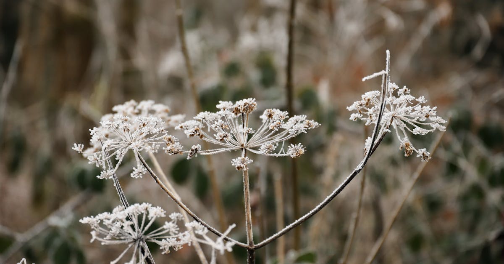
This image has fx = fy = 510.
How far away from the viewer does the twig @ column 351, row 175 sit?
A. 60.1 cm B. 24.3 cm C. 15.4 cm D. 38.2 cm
B
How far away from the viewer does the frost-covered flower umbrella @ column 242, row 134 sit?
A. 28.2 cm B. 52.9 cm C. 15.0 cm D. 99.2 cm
A
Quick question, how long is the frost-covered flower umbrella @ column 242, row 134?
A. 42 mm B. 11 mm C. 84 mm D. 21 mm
C
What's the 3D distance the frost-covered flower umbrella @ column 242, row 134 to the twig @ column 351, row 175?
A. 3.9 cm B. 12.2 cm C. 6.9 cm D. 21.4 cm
C
